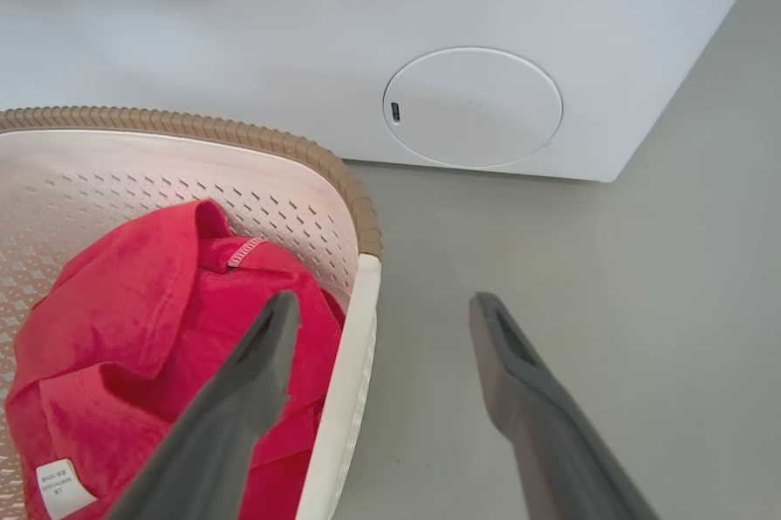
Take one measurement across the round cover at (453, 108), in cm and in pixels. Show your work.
Real size ≈ 13.3 cm
Edges: (382, 108), (562, 108)
Apparent size = 562 - 382 = 180 px
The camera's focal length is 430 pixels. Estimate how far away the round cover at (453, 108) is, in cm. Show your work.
Distance = focal length × real size / apparent size = 430 × 13.3 / 180 = 31.8 cm
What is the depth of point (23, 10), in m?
0.281
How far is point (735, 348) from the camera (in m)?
0.309
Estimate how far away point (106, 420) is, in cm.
22.5
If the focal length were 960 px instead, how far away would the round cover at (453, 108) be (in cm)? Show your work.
Distance = focal length × real size / apparent size = 960 × 13.3 / 180 = 70.9 cm
